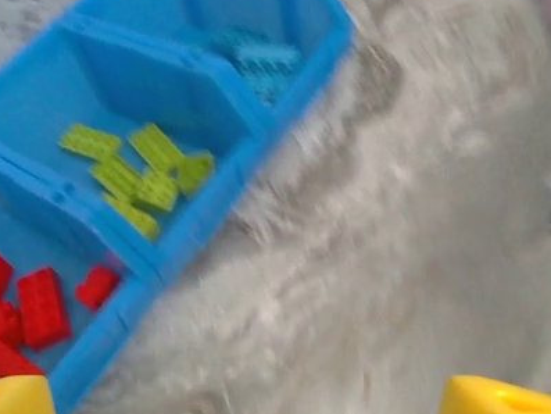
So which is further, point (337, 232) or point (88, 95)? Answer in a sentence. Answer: Between point (337, 232) and point (88, 95), the greater distance from the camera belongs to point (88, 95).
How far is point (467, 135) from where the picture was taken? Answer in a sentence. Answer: The depth of point (467, 135) is 0.501 m.
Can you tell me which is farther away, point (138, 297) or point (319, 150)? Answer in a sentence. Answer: Of point (138, 297) and point (319, 150), the one farther from the camera is point (319, 150).
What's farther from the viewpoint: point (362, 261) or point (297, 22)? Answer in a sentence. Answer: Of point (362, 261) and point (297, 22), the one sitting further away is point (297, 22).
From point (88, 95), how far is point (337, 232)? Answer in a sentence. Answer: Point (88, 95) and point (337, 232) sit about 0.304 m from each other.
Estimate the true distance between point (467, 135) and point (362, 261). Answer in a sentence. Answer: The distance from point (467, 135) to point (362, 261) is 0.160 m.
